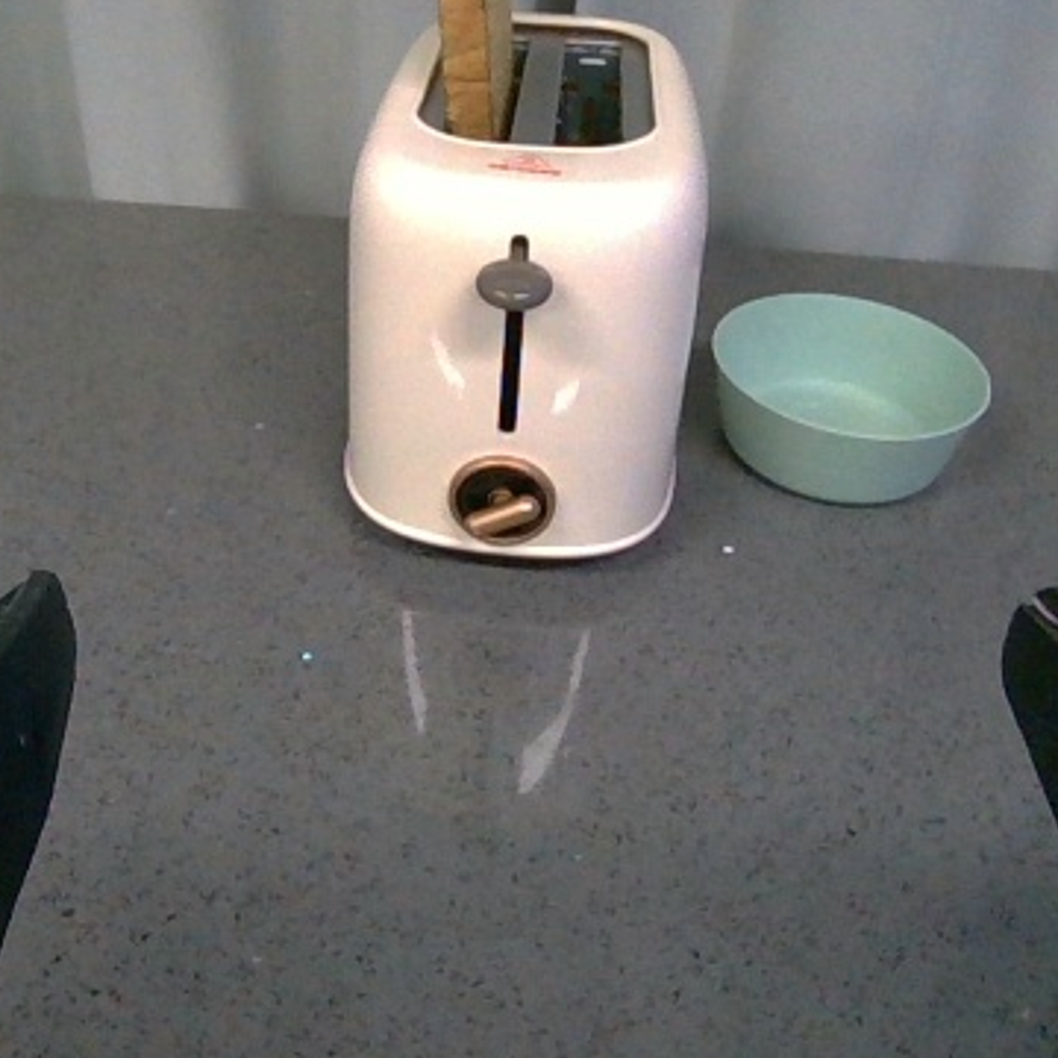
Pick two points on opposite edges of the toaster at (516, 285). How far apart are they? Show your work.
True size ≈ 12.0 cm
Opposite edges: (352, 282), (698, 290)
Apparent size = √((698 - 352)² + (290 - 282)²) = 346 px
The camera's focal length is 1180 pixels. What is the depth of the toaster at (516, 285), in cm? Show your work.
Distance = focal length × true size / apparent size = 1180 × 12.0 / 346 = 40.9 cm
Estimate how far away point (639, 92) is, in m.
0.466
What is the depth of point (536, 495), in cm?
42.2
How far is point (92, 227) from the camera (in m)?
0.732
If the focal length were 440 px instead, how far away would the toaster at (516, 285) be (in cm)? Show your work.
Distance = focal length × true size / apparent size = 440 × 12.0 / 346 = 15.3 cm
